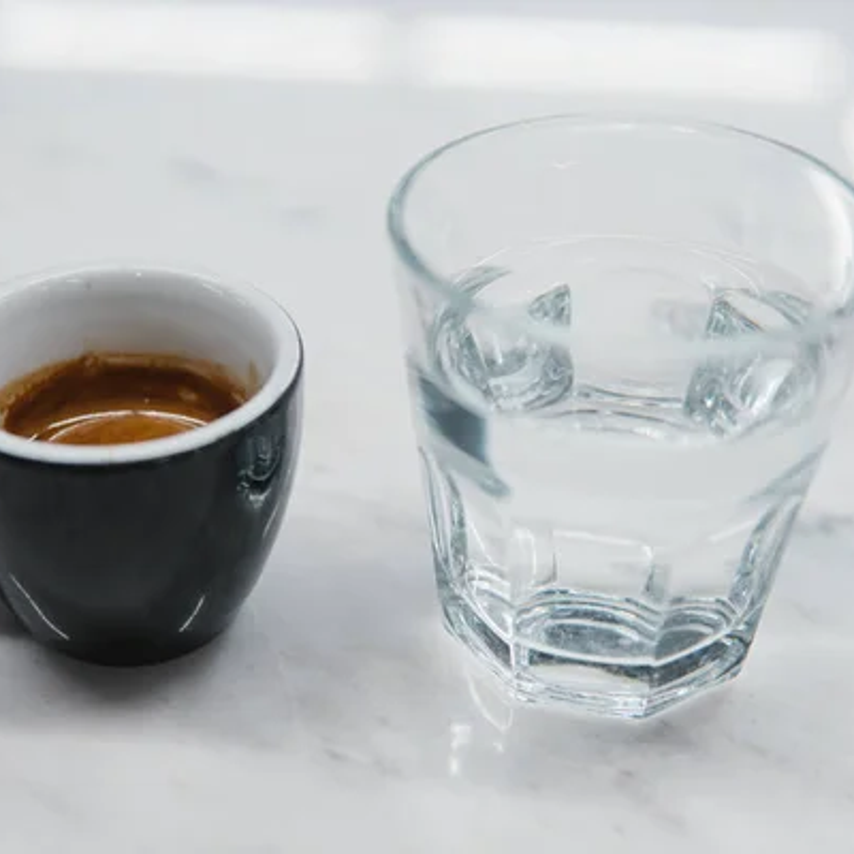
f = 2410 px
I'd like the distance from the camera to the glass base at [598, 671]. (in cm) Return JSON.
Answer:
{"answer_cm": 41.6}
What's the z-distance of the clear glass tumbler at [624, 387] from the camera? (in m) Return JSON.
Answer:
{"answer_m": 0.429}
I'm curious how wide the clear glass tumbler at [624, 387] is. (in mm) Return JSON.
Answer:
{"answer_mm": 75}
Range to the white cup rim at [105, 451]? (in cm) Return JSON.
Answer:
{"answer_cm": 38.6}
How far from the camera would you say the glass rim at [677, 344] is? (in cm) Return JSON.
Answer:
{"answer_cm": 36.9}
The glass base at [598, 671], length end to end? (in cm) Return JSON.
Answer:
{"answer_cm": 5.0}
